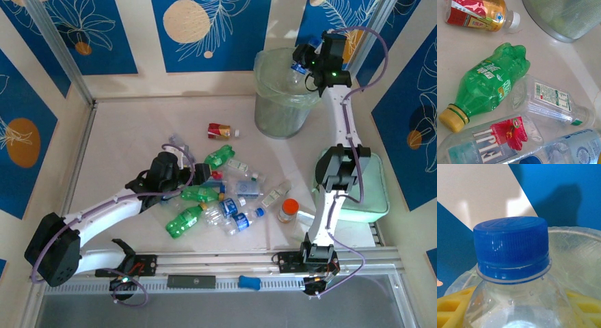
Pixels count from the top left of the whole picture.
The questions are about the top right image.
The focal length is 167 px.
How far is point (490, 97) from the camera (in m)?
0.207
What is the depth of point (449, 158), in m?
0.161
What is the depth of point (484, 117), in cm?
24.7
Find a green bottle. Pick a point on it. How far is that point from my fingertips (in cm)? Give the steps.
Where the fingertips would meet: at (513, 160), depth ≈ 9.4 cm
Green bottle: at (489, 83), depth ≈ 20.6 cm
Forward = object depth − fingertip depth = 20.6 − 9.4 = 11.2 cm
Right of the fingertips ≈ -2.8 cm
Down from the fingertips ≈ -5.3 cm
Straight-line distance = √(forward² + right² + down²) = √(11.2² + (-2.8)² + (-5.3)²) = 12.7 cm
